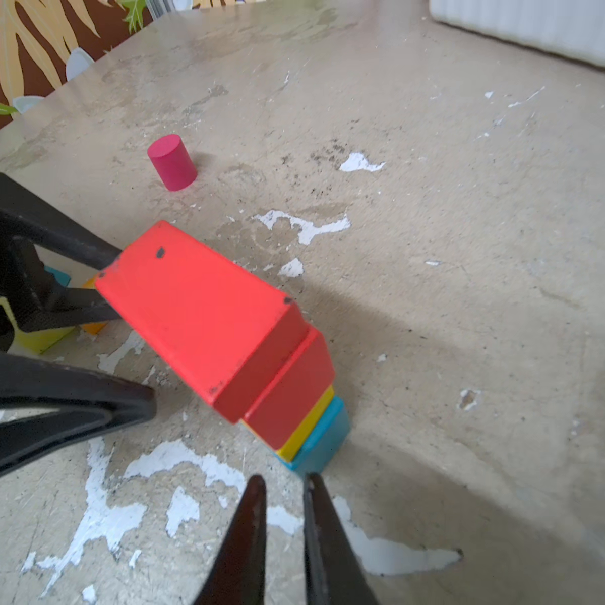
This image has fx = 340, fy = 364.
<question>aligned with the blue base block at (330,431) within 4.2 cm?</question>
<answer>Yes</answer>
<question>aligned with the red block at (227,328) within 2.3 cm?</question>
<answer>No</answer>
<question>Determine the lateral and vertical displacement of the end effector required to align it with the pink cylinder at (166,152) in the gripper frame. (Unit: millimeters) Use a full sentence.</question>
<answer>To line the gripper up with the pink cylinder at (166,152) in its own frame, it should move 87 mm to the left and 64 mm up.</answer>
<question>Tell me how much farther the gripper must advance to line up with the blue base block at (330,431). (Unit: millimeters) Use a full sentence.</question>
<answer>The axial distance from the jaws to the blue base block at (330,431) is 31 mm.</answer>
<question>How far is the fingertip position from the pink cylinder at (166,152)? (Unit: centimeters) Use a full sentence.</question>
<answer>The distance from the fingertips to the pink cylinder at (166,152) is 25.0 cm.</answer>
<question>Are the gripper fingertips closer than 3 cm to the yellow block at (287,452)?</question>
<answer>Yes</answer>
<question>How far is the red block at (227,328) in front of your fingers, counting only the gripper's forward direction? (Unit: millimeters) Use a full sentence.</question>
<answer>The forward offset of the red block at (227,328) from the gripper's fingertips along the gripper's pointing direction is 7 mm.</answer>
